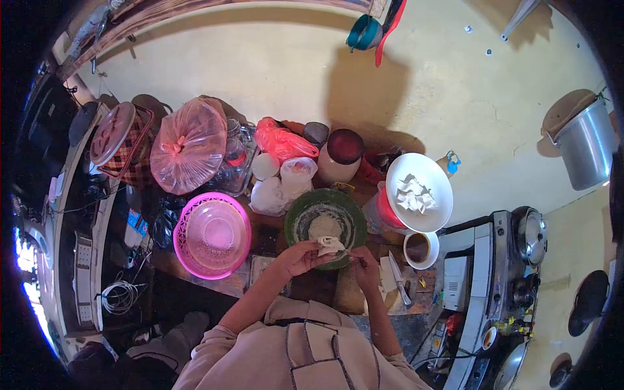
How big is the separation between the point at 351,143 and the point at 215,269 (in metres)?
0.557

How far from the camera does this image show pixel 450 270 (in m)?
1.341

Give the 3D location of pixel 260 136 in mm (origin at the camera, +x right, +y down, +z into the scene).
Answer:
(-191, -191, 600)

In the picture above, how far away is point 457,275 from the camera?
126.3 centimetres

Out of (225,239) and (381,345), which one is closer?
(381,345)

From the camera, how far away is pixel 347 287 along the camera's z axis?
0.573m

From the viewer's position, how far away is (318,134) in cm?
60.7

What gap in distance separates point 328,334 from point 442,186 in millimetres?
423

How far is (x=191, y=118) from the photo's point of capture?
49.0 cm

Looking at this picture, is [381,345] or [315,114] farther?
[315,114]

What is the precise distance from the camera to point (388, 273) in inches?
24.16

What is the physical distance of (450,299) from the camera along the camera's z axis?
125.4 centimetres

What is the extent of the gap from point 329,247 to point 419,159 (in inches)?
11.89

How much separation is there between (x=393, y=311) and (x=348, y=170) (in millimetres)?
504

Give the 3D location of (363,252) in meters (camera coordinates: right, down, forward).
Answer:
(0.099, 0.130, 0.447)

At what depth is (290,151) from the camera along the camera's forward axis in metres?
0.560

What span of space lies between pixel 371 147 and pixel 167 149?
2.084ft

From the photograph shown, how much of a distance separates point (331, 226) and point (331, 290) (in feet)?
0.693

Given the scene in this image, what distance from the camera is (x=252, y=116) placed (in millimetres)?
650

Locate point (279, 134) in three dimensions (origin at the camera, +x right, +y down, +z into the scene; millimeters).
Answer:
(-120, -179, 558)
